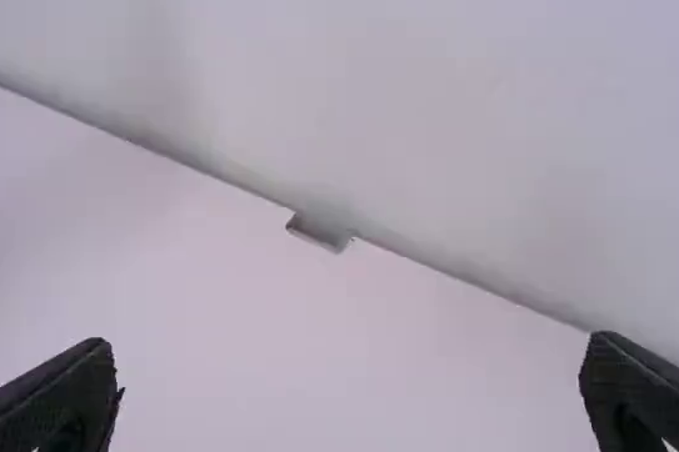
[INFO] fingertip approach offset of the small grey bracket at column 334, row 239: 36.4 centimetres
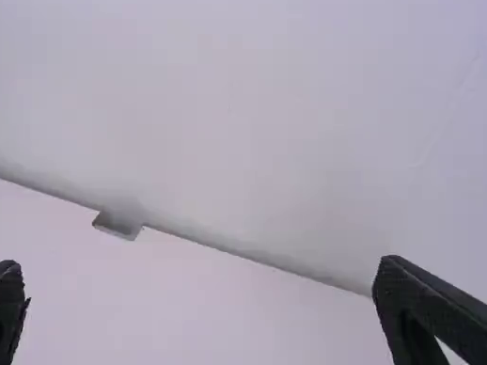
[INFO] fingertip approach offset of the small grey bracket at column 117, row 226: 34.7 centimetres
